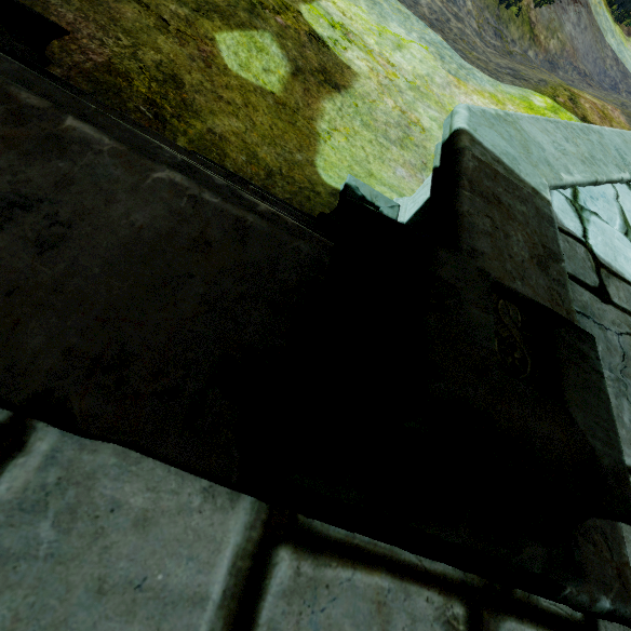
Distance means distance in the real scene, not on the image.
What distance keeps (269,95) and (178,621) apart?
3348mm

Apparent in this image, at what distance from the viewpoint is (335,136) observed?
3.23 meters

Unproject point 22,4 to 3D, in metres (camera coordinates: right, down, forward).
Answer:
(-1.39, -1.47, 1.68)

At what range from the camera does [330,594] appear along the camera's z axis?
27.4 inches

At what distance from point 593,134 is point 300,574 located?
434 cm

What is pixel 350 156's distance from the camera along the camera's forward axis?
3.19 metres

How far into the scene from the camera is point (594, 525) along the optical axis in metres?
1.04

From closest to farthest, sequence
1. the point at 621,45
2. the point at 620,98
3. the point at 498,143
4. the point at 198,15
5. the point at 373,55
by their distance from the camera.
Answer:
1. the point at 498,143
2. the point at 198,15
3. the point at 373,55
4. the point at 620,98
5. the point at 621,45

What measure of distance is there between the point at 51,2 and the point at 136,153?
2008 millimetres

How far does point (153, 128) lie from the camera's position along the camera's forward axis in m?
2.07

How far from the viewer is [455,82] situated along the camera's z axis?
5.91 metres

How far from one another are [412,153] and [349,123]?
31.1 inches

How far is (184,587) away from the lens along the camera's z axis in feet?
2.00

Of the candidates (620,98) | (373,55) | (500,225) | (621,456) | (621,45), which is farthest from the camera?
(621,45)

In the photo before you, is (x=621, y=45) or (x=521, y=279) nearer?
(x=521, y=279)

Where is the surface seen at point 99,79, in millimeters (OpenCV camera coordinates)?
(-1214, -1325, 1981)

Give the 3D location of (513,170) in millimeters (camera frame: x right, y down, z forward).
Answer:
(1172, -857, 2084)

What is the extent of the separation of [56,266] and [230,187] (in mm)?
632

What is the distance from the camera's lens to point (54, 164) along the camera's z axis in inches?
33.5

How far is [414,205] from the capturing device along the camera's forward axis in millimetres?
2621

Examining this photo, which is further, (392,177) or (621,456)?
(392,177)

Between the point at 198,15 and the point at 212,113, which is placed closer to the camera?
the point at 212,113

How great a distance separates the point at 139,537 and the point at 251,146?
2522 millimetres
